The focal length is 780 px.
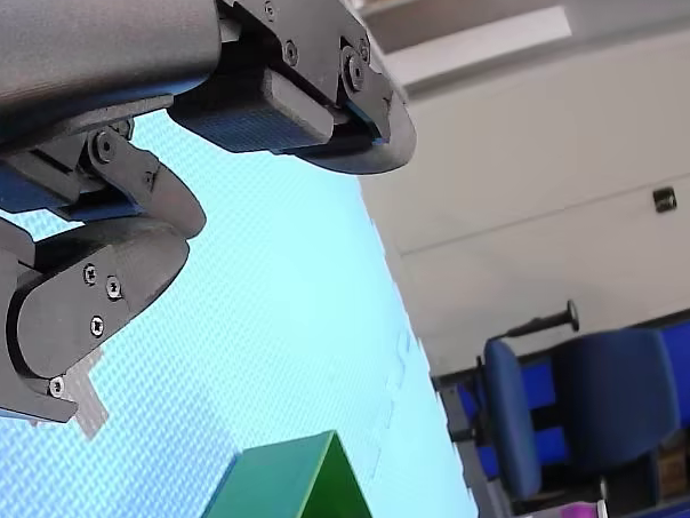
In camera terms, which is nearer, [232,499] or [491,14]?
[232,499]

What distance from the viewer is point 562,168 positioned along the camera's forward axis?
2473 mm

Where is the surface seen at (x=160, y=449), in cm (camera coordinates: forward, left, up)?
(26.5, 6.6, -6.8)

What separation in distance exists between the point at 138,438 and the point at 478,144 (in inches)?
93.21

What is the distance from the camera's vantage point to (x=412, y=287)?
105.86 inches

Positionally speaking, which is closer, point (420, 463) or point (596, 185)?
point (420, 463)

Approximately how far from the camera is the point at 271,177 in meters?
0.450

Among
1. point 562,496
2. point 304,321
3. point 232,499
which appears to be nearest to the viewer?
point 232,499

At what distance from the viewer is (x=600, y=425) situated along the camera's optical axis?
2302 mm

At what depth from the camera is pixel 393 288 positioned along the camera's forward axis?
0.654m

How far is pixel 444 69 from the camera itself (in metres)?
2.724

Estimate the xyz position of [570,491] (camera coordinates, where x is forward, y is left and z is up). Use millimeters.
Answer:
(2985, -967, -956)

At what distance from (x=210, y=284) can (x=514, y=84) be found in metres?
2.298

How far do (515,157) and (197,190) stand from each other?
89.10 inches

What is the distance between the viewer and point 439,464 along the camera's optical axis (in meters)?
0.636

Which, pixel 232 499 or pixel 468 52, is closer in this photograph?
pixel 232 499

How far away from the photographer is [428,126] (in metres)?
2.552

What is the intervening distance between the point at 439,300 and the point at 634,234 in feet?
2.445

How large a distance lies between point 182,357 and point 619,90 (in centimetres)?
239.3

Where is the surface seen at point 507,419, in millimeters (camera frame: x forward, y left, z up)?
(2067, -457, -437)

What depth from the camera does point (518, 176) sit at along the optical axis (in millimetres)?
2511

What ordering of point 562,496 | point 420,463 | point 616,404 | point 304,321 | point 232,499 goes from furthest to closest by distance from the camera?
point 562,496
point 616,404
point 420,463
point 304,321
point 232,499

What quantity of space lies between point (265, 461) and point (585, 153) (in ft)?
7.700
